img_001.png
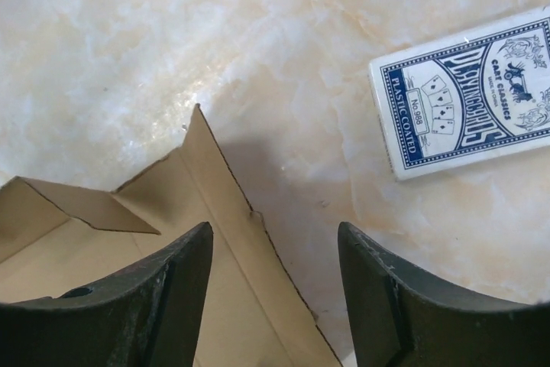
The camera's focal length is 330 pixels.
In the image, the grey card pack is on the right.
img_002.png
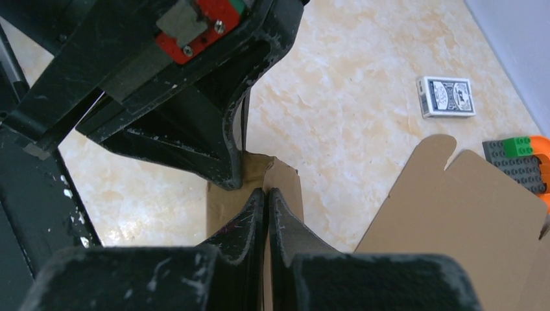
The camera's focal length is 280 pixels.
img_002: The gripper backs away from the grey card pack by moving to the left.
